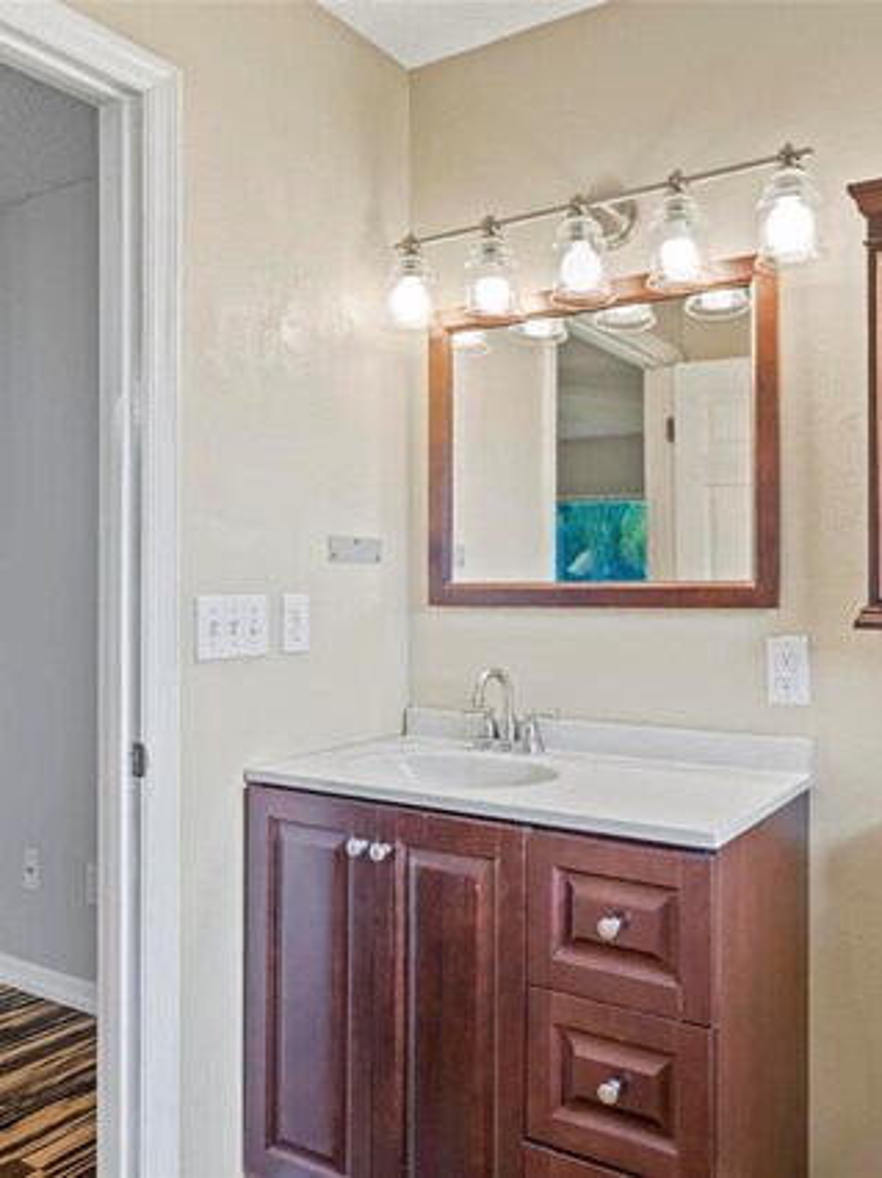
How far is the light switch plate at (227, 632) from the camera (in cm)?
186.9
